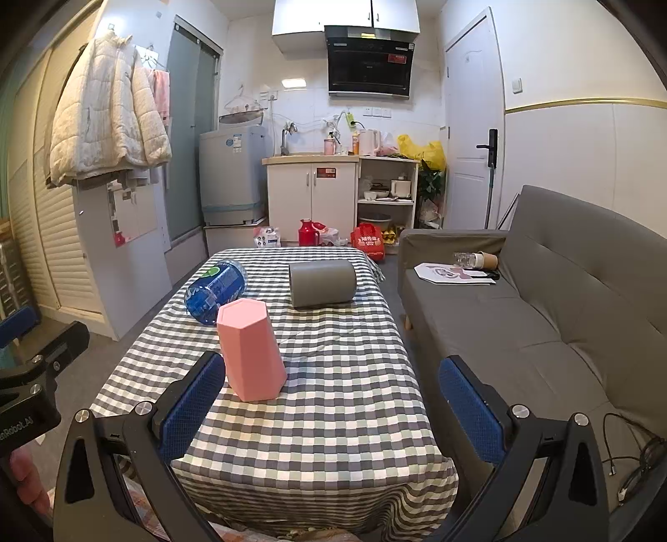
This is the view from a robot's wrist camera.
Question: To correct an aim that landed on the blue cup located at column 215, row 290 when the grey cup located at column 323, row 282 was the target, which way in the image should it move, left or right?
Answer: right

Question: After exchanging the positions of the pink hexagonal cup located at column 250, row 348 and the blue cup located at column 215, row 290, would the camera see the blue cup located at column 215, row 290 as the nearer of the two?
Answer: yes

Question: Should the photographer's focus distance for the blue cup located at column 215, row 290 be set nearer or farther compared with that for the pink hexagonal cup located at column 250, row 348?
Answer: farther

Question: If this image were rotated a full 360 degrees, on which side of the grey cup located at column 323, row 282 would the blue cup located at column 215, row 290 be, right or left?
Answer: left

